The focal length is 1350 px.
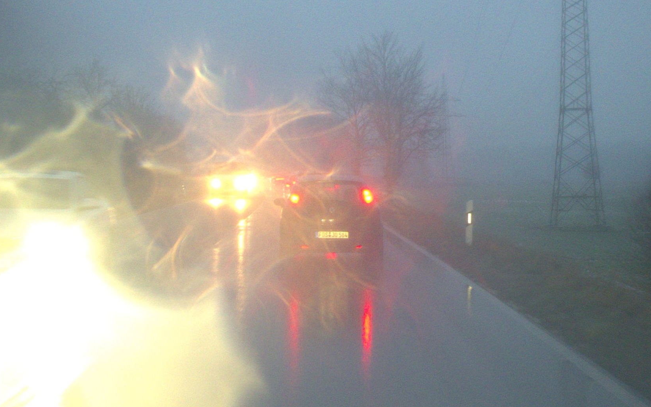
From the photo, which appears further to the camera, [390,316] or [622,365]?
[390,316]

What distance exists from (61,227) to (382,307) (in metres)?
5.64

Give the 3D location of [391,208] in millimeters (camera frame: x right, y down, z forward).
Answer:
(1005, 71, 20626)

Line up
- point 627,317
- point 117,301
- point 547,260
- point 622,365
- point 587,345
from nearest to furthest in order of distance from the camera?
point 622,365, point 587,345, point 627,317, point 117,301, point 547,260

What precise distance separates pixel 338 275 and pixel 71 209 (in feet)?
16.3

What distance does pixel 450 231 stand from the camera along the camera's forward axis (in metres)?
24.7

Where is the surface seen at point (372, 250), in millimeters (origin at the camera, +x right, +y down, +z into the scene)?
(713, 706, 20528)

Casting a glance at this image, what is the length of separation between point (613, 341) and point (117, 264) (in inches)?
281

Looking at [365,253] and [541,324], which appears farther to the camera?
[365,253]

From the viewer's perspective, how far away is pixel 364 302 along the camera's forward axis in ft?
67.1

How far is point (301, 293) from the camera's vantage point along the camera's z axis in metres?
20.4

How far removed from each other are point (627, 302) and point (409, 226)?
201 inches

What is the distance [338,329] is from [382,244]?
1.46 m

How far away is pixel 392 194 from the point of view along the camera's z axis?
20.5m

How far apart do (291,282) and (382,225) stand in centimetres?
162

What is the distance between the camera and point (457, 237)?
24.7 metres

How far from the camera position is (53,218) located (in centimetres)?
1696

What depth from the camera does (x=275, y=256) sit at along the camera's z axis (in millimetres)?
20615

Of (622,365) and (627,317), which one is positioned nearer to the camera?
(622,365)

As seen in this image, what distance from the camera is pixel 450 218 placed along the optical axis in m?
24.9

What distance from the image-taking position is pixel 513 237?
24.7 meters

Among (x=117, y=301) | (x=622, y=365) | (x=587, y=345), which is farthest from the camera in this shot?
(x=117, y=301)

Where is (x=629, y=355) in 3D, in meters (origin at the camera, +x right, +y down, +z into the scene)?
(2.52, 1.25, 11.15)
